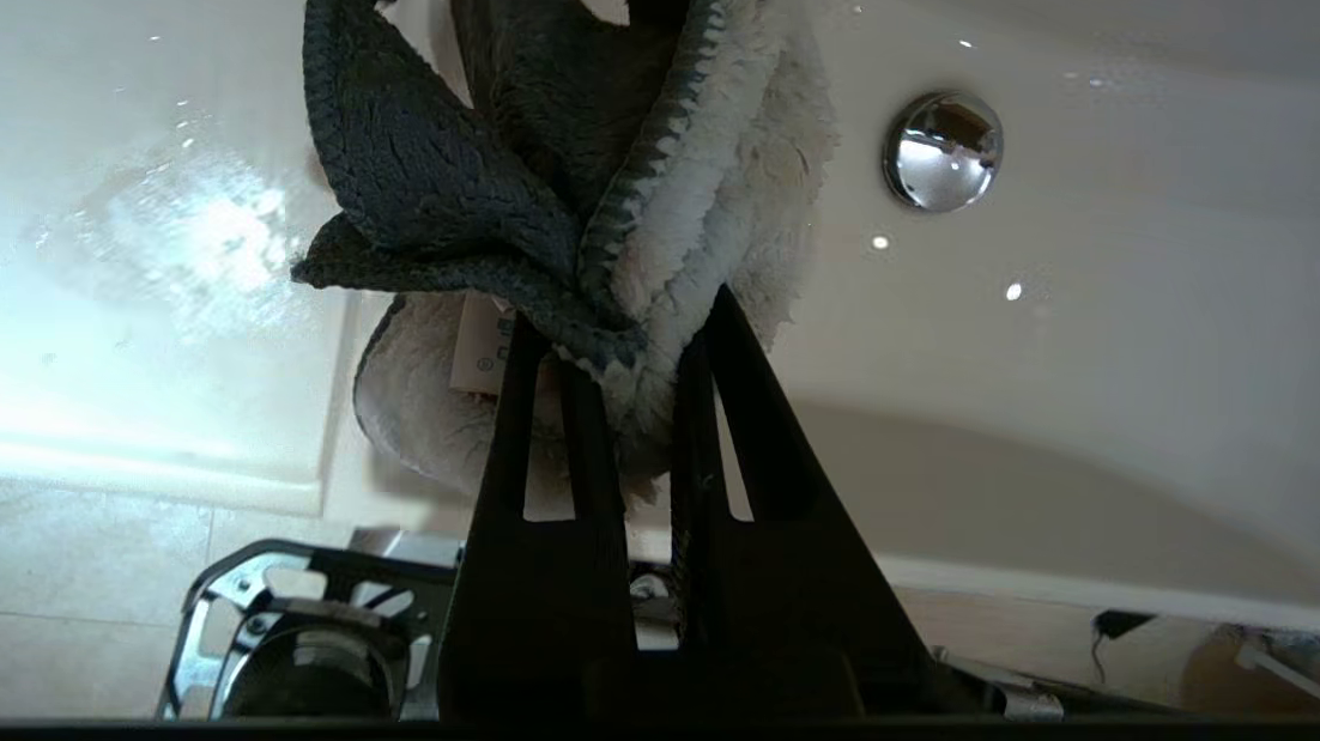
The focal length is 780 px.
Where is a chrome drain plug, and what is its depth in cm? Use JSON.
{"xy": [943, 151], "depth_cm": 43.1}
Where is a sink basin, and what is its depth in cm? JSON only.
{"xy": [1082, 334], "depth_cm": 47.7}
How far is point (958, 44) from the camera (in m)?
0.428
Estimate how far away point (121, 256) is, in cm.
34.3
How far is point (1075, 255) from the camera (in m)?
0.466
